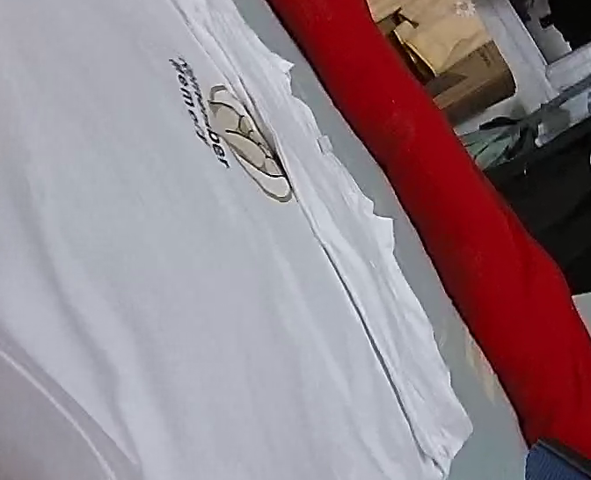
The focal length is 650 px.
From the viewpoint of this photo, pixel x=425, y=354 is 47 centimetres away.
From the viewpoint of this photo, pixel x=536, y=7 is 242 centimetres away.
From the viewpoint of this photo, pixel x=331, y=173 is 47 centimetres away.
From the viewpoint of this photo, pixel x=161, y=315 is 19 centimetres away.
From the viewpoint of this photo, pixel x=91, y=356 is 14 centimetres away.
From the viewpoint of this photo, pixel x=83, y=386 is 13 centimetres away.
